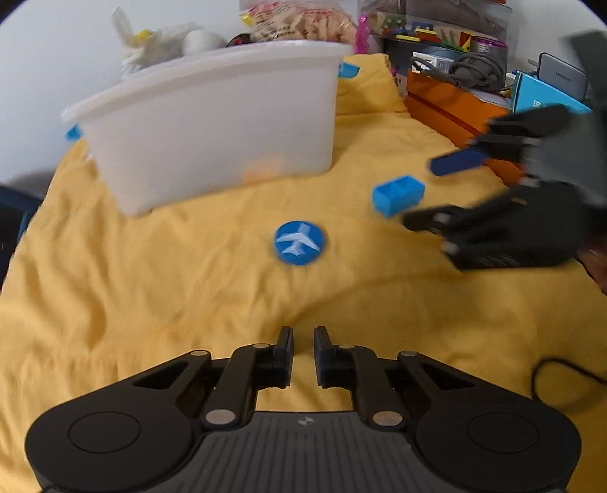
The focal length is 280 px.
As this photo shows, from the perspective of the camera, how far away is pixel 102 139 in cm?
18.7

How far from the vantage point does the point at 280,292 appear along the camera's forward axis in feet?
0.63

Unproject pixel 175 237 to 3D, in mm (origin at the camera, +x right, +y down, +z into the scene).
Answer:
(-113, -28, 233)

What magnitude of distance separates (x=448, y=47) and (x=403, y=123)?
26.0 cm

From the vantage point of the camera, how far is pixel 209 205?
25.8 cm

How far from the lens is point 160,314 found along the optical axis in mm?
181

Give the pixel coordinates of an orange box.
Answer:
[455,109]

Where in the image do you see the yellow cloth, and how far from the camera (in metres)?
(189, 295), 0.193 metres

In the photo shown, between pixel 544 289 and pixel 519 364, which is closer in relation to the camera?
pixel 519 364

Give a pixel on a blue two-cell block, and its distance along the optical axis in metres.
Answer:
(397, 195), 0.233 metres

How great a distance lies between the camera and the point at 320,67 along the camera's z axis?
202mm

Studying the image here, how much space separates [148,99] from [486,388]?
0.27 metres

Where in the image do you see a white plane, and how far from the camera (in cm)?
[301, 242], 21.0 cm

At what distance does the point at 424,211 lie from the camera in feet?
0.63

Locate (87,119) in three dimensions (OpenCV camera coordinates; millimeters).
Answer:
(-186, -129, 165)

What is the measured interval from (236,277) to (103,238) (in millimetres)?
160

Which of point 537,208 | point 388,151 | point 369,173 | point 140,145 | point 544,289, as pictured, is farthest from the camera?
point 388,151

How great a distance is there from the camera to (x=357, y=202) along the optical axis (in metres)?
0.26

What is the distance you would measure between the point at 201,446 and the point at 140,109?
24.5 cm

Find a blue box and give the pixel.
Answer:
(546, 95)

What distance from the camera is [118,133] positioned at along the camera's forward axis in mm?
190

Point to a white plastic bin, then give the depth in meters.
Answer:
(212, 121), 0.216 meters

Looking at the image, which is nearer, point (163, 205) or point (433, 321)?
point (433, 321)
